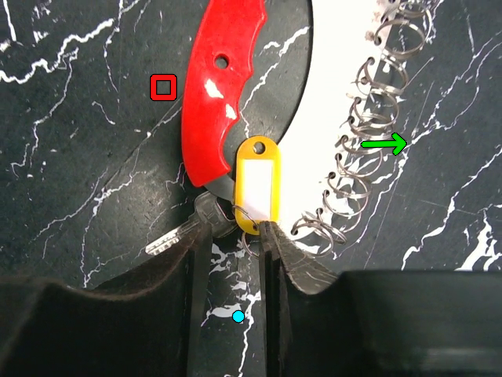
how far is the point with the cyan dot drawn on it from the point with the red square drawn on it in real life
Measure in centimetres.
About 12.8 cm.
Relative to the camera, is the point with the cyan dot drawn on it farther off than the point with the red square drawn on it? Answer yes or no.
Yes.
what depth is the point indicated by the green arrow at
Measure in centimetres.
About 16.7 cm.
